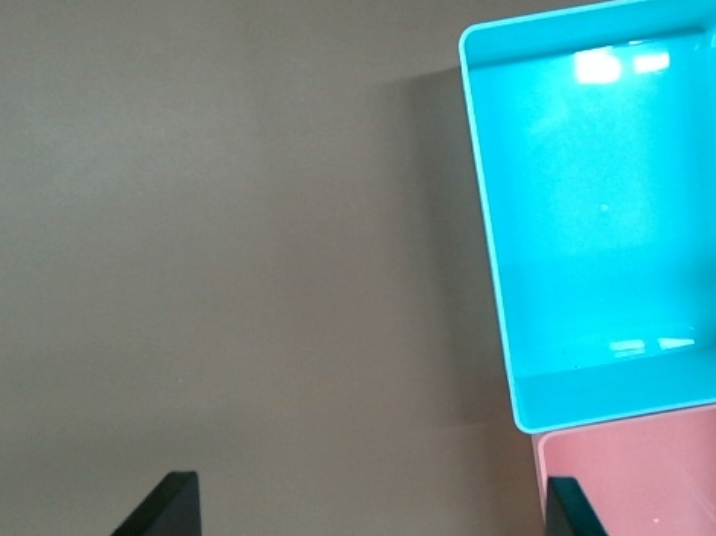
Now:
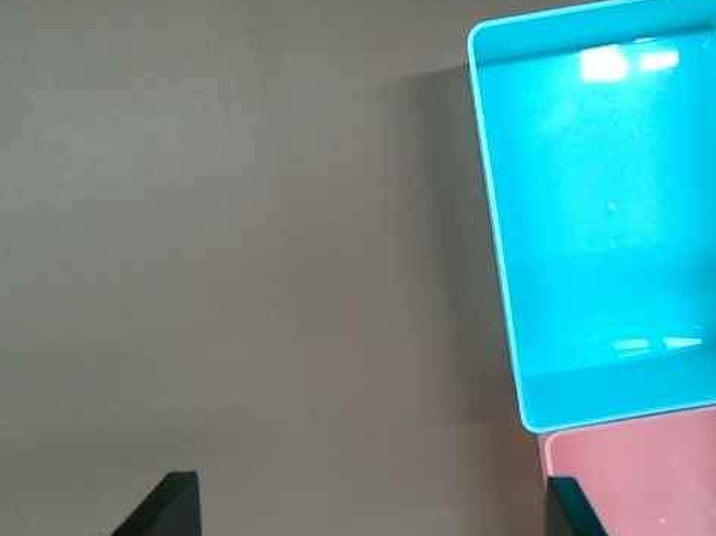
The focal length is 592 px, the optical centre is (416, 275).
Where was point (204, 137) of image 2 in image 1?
[198, 140]
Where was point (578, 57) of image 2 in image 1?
[571, 59]
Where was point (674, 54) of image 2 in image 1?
[665, 56]
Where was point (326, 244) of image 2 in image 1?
[320, 246]
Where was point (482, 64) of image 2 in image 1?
[474, 67]
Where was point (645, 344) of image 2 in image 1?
[639, 345]
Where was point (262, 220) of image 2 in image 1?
[256, 222]
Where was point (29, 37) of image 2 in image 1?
[22, 40]
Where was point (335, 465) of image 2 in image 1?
[330, 467]
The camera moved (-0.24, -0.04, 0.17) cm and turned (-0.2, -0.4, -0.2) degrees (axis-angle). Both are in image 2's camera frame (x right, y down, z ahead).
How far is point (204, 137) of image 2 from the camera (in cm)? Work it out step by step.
Match in image 1: (198, 140)
Lens distortion: small
Corrected for the turn = (198, 140) rotated by (0.2, 0.4, 0.2) degrees = (203, 137)
Disparity in x = 203 - 204 = -1 px, too small to triangulate
Depth by eye: about 52.8 cm
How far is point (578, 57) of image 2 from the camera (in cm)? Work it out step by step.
Match in image 1: (571, 59)
Lens distortion: small
Corrected for the turn = (571, 59) rotated by (0.2, 0.4, 0.2) degrees = (576, 57)
Disparity in x = 576 - 578 = -2 px, too small to triangulate
Depth by eye: about 52.1 cm
